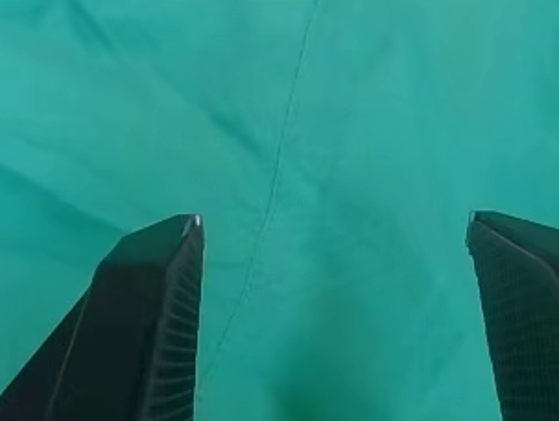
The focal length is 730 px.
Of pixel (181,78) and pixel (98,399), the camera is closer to pixel (98,399).
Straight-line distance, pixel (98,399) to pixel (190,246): 3.0cm.
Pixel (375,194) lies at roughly 16.1cm from the camera.
